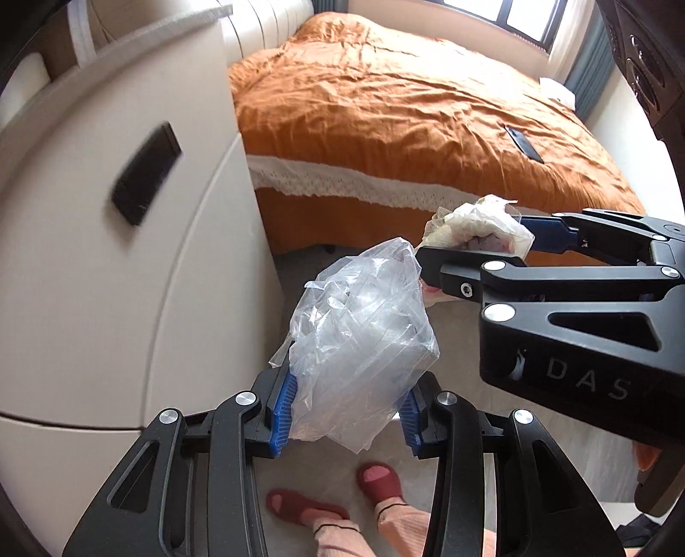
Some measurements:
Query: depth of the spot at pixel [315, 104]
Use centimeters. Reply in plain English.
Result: Approximately 46.5 centimeters.
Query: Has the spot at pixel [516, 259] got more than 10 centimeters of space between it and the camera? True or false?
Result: False
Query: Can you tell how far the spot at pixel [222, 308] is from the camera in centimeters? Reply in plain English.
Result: It's roughly 30.0 centimeters from the lens.
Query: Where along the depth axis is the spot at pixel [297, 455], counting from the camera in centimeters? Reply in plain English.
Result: Its depth is about 64.5 centimeters.
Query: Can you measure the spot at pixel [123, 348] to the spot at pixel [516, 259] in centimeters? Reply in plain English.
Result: I'd say 21.2 centimeters.
